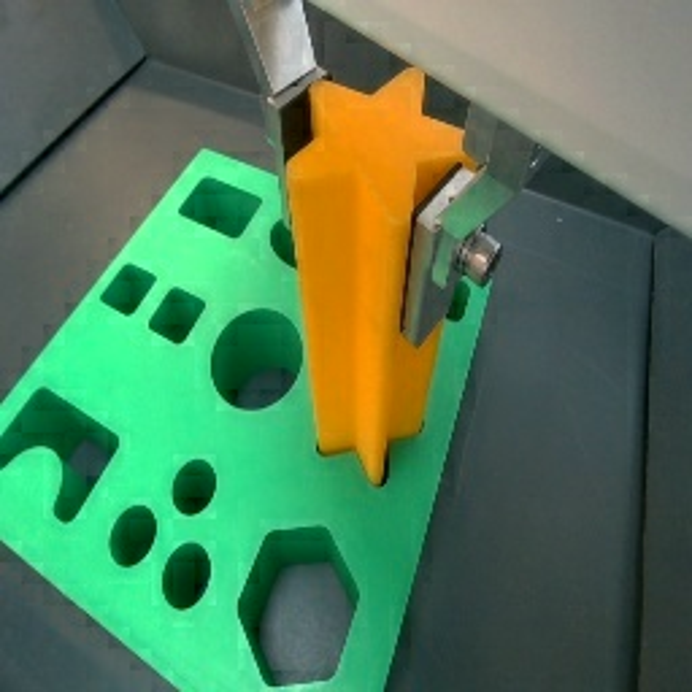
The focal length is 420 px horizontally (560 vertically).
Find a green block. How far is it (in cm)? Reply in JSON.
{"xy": [185, 528], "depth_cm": 19.5}
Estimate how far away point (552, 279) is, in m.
0.323
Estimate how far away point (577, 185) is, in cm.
34.9
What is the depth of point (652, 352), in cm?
27.7
